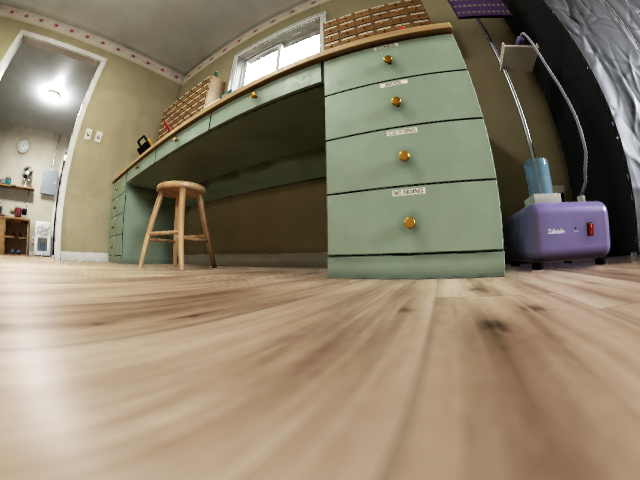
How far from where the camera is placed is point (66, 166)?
133.7cm

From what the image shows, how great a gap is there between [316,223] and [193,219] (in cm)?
121.8

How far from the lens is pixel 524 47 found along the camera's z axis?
56.2 centimetres

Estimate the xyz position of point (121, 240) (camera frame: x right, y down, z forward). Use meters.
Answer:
(-1.561, 0.004, 1.536)

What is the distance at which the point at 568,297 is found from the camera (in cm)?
18.7

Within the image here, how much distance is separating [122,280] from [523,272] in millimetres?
1035

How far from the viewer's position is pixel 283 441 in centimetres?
6.1

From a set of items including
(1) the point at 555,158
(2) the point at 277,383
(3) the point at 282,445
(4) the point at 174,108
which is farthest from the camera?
(4) the point at 174,108

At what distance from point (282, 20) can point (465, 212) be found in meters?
2.41

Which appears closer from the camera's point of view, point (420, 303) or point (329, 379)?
point (329, 379)

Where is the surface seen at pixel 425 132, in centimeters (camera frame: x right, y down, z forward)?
(27.5, -28.0, 57.2)

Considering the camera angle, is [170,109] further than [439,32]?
Yes

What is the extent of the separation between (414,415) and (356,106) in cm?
75.7

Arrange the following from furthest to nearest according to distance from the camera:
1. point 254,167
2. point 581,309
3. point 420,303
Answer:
1. point 254,167
2. point 420,303
3. point 581,309

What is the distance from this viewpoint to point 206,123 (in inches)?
40.21

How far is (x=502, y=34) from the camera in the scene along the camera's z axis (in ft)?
2.83

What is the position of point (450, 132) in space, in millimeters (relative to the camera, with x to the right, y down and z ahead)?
(334, -275, 540)

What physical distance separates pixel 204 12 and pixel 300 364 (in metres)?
2.91

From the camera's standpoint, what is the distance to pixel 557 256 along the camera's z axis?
489mm

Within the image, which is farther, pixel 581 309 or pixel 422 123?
pixel 422 123

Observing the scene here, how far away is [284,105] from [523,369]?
3.298ft

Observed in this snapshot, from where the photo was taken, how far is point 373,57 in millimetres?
645

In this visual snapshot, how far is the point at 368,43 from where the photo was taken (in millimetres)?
637
